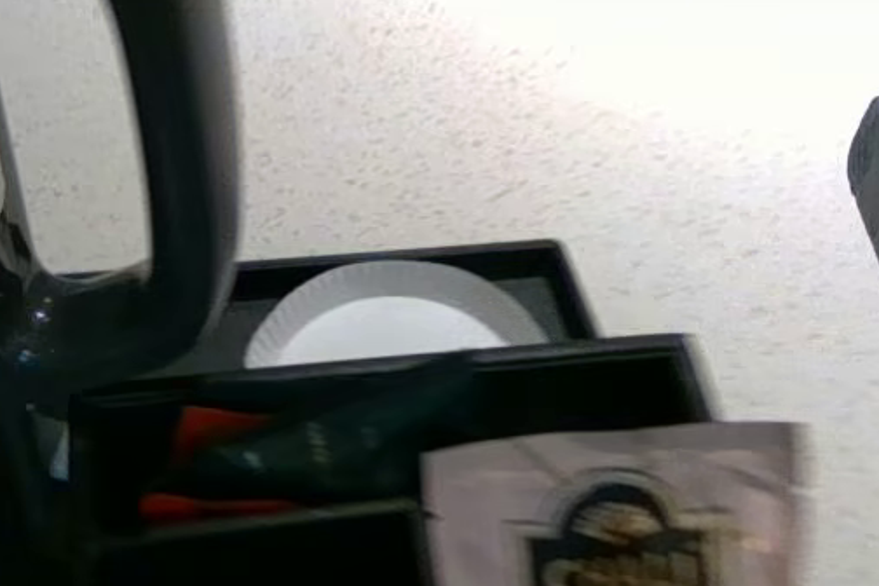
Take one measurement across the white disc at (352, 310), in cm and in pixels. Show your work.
Real size ~ 9.4 cm
Opposite edges: (263, 318), (514, 297)
Size in the image = sqrt((514 - 263)**2 + (318 - 297)**2) = 252 px
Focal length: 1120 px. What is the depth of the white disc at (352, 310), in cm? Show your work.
Distance from the camera = focal length * real size / size in the image = 1120 * 9.4 / 252 = 41.8 cm
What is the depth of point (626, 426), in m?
0.30
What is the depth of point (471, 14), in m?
0.57
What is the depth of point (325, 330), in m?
0.40
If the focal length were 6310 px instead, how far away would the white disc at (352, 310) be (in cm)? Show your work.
Distance from the camera = focal length * real size / size in the image = 6310 * 9.4 / 252 = 235.4 cm
